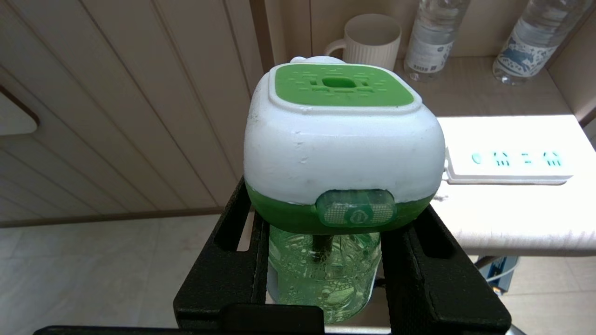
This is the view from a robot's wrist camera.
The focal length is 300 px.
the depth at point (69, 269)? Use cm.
126.0 cm
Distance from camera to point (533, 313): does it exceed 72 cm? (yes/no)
yes
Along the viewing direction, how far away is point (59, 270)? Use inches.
49.8 in
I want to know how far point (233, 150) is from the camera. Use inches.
37.4 in
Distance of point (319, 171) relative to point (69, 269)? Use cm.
158.8 cm
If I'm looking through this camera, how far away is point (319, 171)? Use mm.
73 mm
